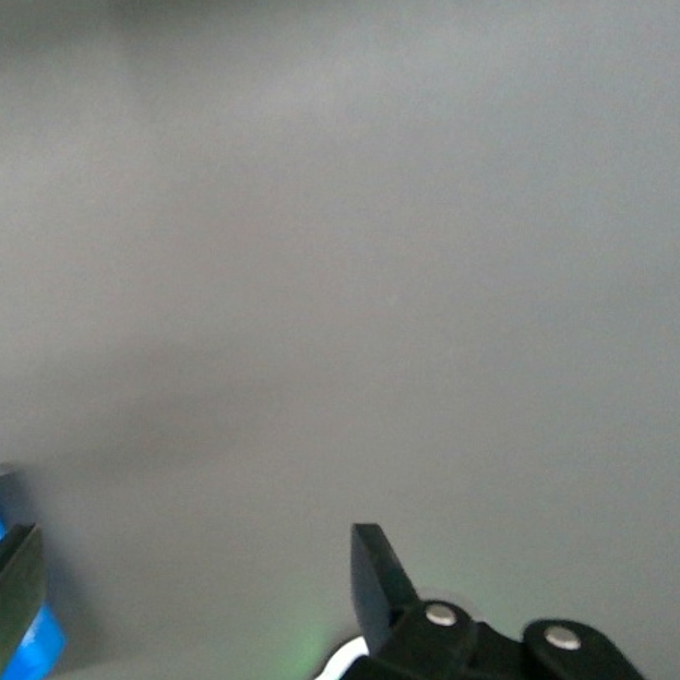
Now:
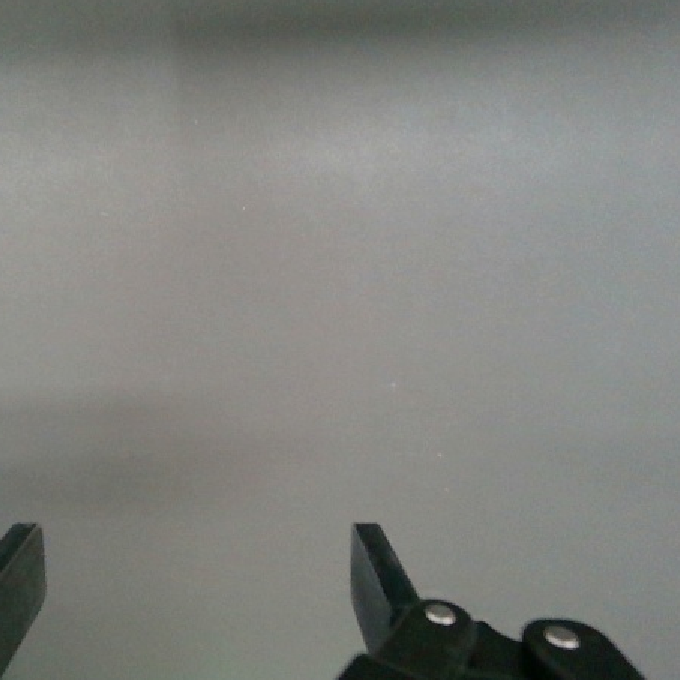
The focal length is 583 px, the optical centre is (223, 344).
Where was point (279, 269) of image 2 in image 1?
[265, 215]
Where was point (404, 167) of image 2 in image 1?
[362, 89]
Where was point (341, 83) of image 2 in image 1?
[283, 21]
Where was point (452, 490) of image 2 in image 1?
[467, 380]
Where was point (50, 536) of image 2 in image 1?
[117, 505]
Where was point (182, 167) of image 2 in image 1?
[151, 140]
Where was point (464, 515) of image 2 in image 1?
[482, 400]
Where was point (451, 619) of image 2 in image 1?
on the gripper
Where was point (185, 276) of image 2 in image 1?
[179, 242]
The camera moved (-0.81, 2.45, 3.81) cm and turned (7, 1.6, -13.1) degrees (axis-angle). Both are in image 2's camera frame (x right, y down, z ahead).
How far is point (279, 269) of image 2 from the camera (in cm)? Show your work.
Same point in image 1: (265, 215)
Lens distortion: small
With the camera's turn undone = (265, 215) rotated by (-7, -1.6, 13.1) degrees = (268, 298)
Disparity in y = 298 - 269 = 29 px
Pixels from centre = 298 - 344 = -46 px
Depth = (focal length * move down - pixels from centre * move ahead) / disparity = (583 * 2.45 - (-46) * 3.81) / 29 = (1428.35 - (-175.26)) / 29 = 1603.61 / 29 = 55.3 cm
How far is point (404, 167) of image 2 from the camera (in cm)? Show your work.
Same point in image 1: (362, 89)
Lens distortion: small
With the camera's turn undone = (362, 89) rotated by (-7, -1.6, 13.1) degrees = (383, 205)
Disparity in y = 205 - 167 = 38 px
Pixels from centre = 205 - 344 = -139 px
Depth = (focal length * move down - pixels from centre * move ahead) / disparity = (583 * 2.45 - (-139) * 3.81) / 38 = (1428.35 - (-529.59)) / 38 = 1957.94 / 38 = 51.5 cm
